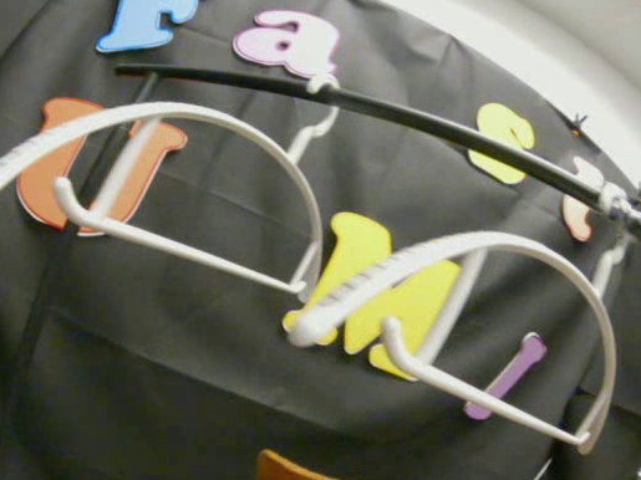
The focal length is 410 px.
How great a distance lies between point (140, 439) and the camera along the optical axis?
1.891 ft

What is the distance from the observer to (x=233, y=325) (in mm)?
648

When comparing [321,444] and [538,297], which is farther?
[538,297]

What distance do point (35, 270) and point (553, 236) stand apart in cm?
108.8

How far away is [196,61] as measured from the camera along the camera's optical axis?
720 mm

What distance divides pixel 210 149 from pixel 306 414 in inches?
22.79

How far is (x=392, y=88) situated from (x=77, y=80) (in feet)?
2.120

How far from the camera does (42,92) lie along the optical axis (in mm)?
602

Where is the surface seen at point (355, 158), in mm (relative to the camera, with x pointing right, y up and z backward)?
(73, 183, -773)

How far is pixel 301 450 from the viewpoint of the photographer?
645mm

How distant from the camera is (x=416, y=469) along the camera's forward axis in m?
0.712

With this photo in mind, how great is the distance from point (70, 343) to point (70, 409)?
15.1 cm

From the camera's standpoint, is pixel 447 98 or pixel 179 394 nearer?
pixel 179 394

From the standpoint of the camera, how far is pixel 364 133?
783mm

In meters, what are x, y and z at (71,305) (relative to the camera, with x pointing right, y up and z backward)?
(-0.421, -0.112, -0.574)

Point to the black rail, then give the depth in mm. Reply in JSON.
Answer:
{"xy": [488, 148], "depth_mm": 253}

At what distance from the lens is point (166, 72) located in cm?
32.7
